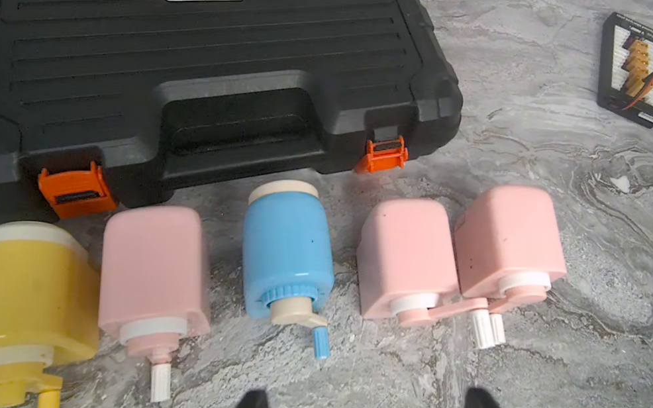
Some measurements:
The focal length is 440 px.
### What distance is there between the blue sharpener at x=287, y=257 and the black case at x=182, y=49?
Roughly 16.9 cm.

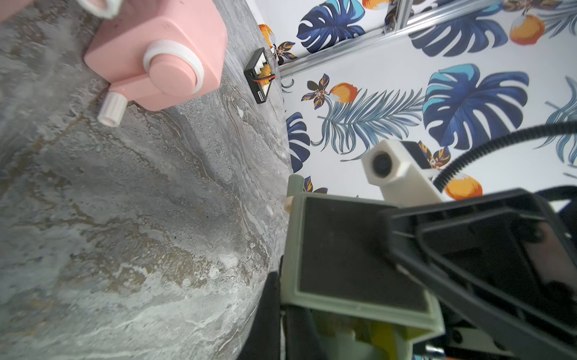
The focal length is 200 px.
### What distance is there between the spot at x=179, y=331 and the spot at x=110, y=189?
Roughly 12.0 cm.

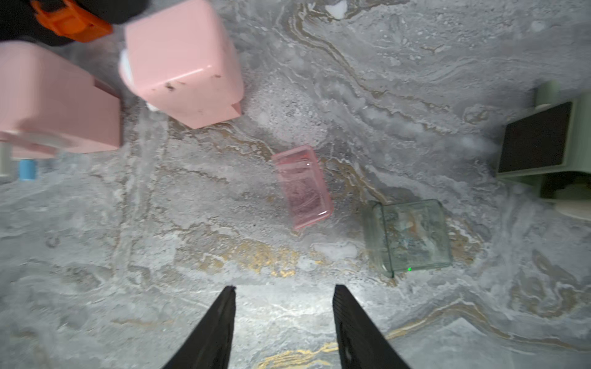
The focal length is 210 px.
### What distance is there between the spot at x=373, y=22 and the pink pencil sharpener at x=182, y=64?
Roughly 18.4 cm.

